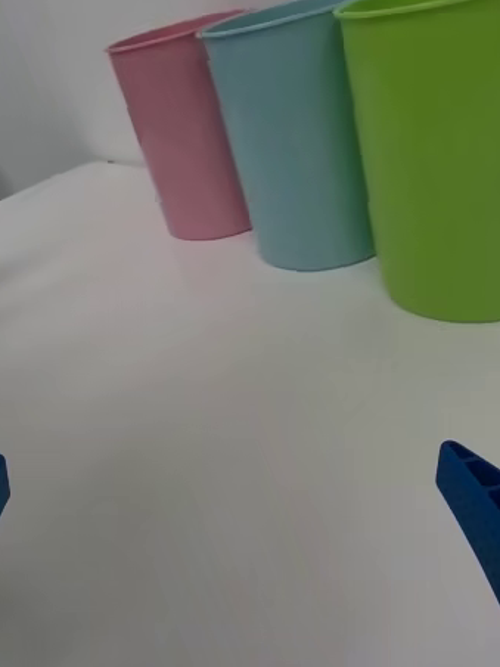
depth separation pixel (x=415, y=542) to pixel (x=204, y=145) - 299mm
